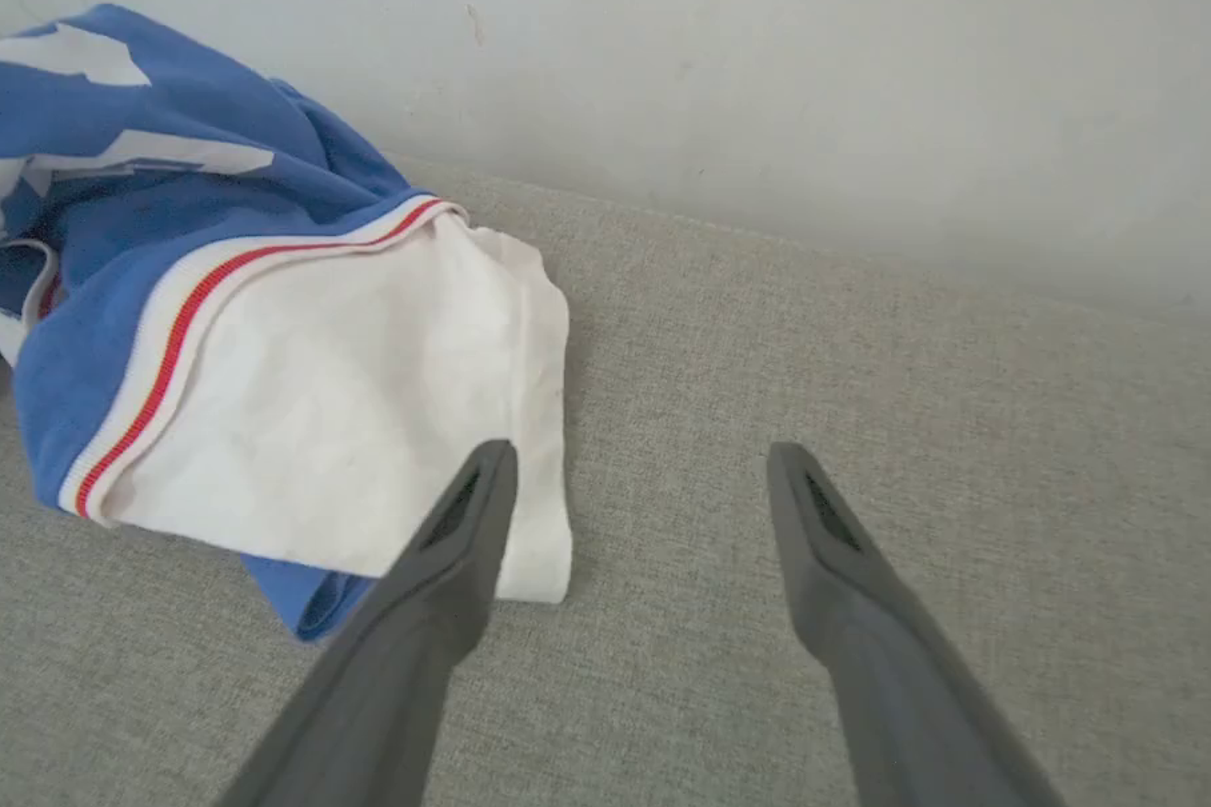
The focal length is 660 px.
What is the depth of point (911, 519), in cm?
19.6
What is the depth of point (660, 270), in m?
0.248
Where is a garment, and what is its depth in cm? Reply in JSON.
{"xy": [96, 208], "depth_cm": 18.3}
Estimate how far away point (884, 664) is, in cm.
7.4
